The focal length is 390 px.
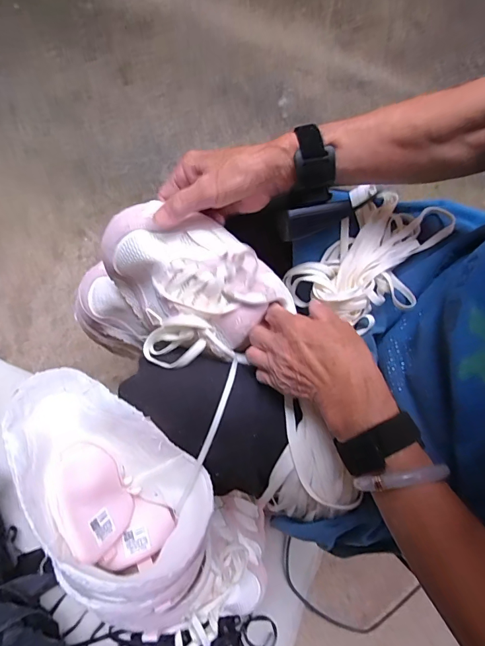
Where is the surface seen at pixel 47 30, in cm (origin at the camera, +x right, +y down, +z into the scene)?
(-59.0, -88.3, 117.5)

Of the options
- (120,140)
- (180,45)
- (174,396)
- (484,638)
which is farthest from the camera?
(180,45)

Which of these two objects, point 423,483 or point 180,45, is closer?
point 423,483

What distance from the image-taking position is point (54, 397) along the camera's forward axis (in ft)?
1.224

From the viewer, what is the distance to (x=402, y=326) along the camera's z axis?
40.6cm

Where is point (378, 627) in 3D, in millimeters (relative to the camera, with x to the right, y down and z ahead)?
(226, 504, 645)

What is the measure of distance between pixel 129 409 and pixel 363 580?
1.864 ft

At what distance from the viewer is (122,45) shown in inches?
44.58

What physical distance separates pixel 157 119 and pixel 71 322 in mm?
590

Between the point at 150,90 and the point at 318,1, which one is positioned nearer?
the point at 150,90

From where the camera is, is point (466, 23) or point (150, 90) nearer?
point (150, 90)

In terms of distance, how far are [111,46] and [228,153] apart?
3.574ft

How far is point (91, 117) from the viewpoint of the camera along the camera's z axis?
1.024 metres

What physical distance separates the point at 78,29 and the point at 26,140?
0.468 m

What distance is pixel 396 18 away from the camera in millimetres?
1201

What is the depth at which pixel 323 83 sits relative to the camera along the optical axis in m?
1.089

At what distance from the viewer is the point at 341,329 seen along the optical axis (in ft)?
1.087

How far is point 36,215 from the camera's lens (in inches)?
36.88

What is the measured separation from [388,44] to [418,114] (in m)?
1.104

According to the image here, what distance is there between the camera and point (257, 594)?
55.0 cm

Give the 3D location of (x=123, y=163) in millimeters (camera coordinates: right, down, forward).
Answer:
(-300, -401, 979)

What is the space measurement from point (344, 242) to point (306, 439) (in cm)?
21.3

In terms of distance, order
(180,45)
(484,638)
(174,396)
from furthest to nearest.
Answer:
(180,45) > (174,396) > (484,638)
